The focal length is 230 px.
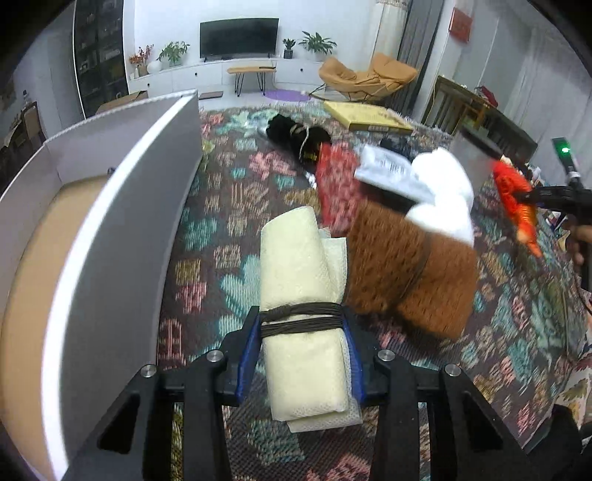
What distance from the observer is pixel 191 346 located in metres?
0.144

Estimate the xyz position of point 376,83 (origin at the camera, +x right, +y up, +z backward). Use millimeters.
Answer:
(611, 1348, -1355)

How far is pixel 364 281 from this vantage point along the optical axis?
14.4 centimetres

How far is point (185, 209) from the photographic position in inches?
8.68

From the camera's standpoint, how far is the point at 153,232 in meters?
0.148

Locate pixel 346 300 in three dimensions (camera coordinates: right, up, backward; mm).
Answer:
(31, -31, -148)

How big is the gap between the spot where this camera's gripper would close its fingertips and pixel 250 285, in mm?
64

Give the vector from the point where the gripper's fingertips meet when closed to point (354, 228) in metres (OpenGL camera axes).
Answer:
(0.038, 0.052, -0.021)

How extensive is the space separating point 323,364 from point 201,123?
1.453 feet

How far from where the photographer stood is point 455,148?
257mm

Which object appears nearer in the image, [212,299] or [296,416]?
[296,416]

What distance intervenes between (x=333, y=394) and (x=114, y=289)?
4.73 inches

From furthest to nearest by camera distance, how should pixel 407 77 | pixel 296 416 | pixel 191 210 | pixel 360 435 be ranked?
pixel 407 77
pixel 191 210
pixel 360 435
pixel 296 416

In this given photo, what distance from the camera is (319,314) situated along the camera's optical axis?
4.04 inches

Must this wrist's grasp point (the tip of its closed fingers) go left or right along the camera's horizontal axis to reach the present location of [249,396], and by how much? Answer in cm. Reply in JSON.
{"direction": "left", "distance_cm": 3.3}

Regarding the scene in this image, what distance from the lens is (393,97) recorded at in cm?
186.8

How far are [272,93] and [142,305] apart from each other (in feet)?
8.344

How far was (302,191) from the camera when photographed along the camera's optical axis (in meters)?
0.255

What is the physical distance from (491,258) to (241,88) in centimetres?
262.4

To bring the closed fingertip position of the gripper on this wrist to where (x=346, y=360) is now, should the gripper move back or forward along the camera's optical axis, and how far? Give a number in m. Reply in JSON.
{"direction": "back", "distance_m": 0.039}

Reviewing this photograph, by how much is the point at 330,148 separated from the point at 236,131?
0.188 meters

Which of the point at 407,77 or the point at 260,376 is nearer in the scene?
the point at 260,376

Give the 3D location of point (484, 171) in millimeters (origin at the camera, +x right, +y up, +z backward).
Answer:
(279, 125, -244)

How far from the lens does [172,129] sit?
0.530 ft

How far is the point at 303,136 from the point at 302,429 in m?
0.280

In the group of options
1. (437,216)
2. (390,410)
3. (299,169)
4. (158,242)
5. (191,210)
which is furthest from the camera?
(299,169)

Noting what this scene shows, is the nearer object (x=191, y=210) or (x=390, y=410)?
(x=390, y=410)
